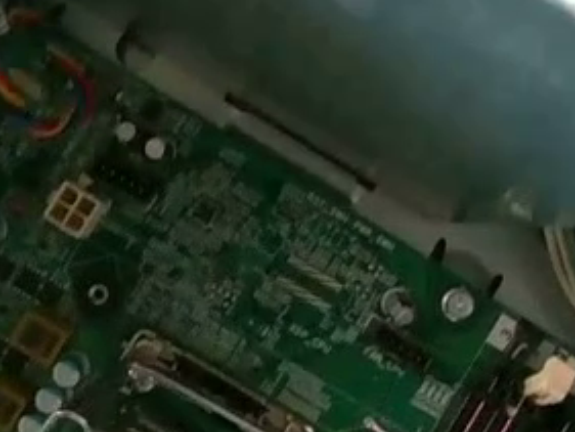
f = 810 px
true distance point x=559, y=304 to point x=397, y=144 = 95 millimetres
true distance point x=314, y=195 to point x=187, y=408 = 60 millimetres
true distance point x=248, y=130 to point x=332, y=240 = 35 millimetres
